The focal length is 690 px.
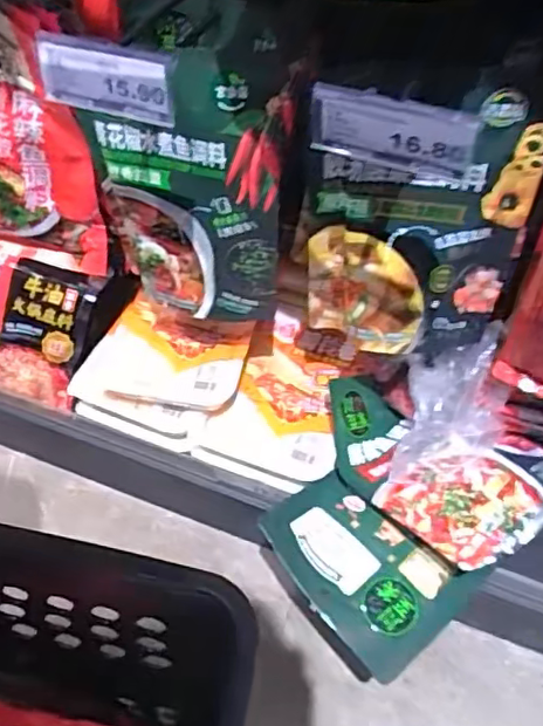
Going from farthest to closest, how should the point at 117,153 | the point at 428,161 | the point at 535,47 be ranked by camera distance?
the point at 117,153, the point at 535,47, the point at 428,161

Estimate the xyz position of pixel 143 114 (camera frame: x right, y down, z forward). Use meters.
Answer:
(-0.089, -0.172, 0.478)

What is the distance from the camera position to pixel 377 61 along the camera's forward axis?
54.1 cm

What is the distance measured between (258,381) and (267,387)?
0.046ft

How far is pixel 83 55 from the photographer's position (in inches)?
18.10

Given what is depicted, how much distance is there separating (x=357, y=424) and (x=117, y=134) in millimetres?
381

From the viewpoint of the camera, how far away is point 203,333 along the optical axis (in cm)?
78.0

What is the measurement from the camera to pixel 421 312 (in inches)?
25.31

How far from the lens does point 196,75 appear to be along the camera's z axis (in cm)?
54.0

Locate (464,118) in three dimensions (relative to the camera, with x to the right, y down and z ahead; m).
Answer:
(0.112, -0.142, 0.407)

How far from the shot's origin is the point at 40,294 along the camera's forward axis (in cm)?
78.3

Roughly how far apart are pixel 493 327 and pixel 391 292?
4.49 inches

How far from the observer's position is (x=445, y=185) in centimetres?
57.5

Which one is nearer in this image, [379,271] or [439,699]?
[379,271]

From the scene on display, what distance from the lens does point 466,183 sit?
0.57 m

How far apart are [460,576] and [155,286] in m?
0.41

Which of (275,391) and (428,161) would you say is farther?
(275,391)

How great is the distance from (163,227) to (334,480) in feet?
1.01

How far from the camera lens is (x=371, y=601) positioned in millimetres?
644

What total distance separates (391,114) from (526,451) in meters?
0.45

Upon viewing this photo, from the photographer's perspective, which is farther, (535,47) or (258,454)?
(258,454)

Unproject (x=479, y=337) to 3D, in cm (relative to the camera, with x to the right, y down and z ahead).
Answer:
(20.1, -2.4, 67.7)

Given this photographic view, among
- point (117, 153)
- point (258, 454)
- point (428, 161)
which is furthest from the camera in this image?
point (258, 454)
